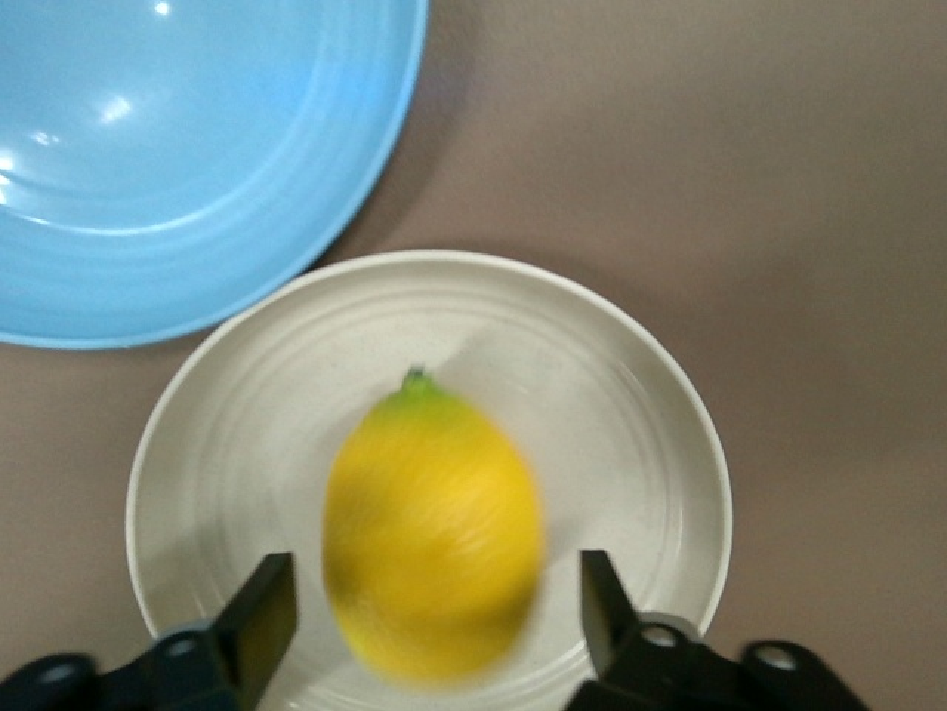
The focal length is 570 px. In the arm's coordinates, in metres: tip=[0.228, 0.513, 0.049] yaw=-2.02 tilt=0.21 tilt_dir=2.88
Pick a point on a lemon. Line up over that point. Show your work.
Lemon: at (431, 532)
Where the gripper would land: (439, 566)
Offset right in the image ≈ -0.003 m
Offset up in the image ≈ 0.012 m
Image right, in the arm's axes = (cos(yaw), sin(yaw)) = (cos(-2.02), sin(-2.02)) = (-0.434, -0.901)
Image up, in the arm's axes = (-sin(yaw), cos(yaw)) = (0.901, -0.434)
Move = offset right · image right + offset up · image up = -0.003 · (-0.434, -0.901) + 0.012 · (0.901, -0.434) = (0.012, -0.003) m
Target = tip + move = (0.228, 0.513) + (0.012, -0.003) = (0.240, 0.510) m
Length of the move = √(0.012² + (-0.003)²) = 0.012 m
Lined up to begin with (within 0.02 m)? 0.012 < 0.02, so yes
